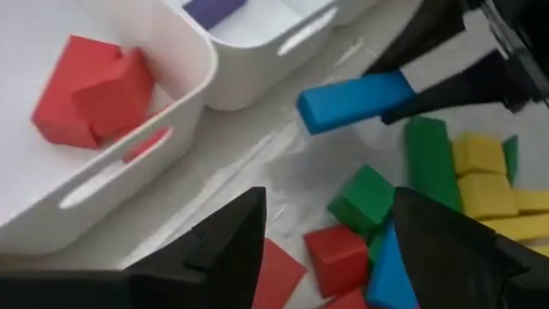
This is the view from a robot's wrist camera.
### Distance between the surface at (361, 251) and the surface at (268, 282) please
6.3 centimetres

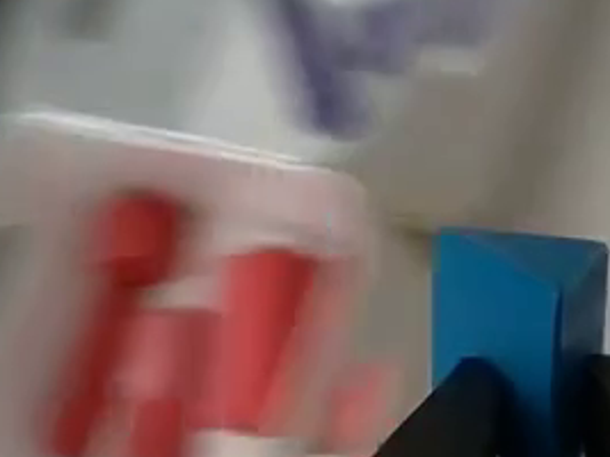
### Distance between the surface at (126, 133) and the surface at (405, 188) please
8.8 centimetres

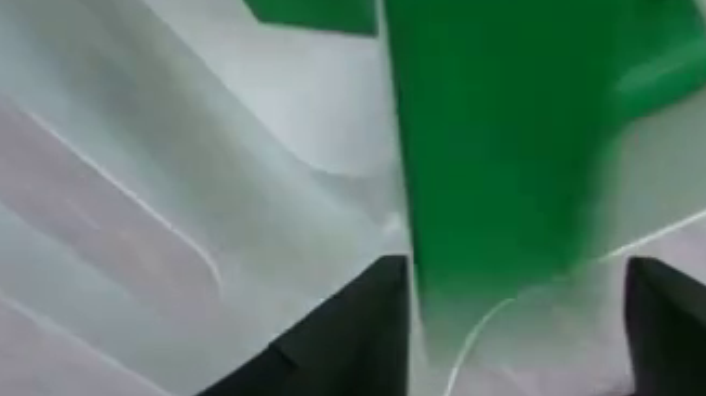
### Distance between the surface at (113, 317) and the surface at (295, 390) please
18.9 centimetres

